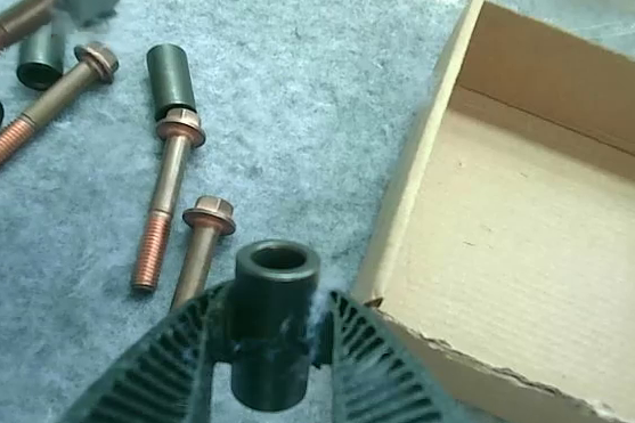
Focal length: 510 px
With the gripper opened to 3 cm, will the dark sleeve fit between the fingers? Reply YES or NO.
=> YES
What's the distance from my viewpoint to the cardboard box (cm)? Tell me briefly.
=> Approximately 22.4 cm.
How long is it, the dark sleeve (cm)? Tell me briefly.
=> Approximately 3.8 cm.
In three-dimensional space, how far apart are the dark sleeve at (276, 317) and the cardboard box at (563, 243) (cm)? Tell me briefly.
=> 16.8 cm
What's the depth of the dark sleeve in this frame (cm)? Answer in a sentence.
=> I'd estimate 10.6 cm.
